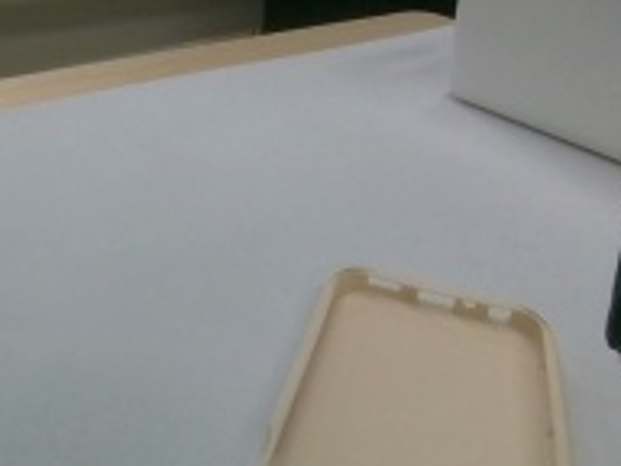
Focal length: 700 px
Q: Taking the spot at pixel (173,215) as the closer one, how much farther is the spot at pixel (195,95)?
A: 0.117 m
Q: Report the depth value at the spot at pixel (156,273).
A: 0.277 m
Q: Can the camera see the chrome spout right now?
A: No
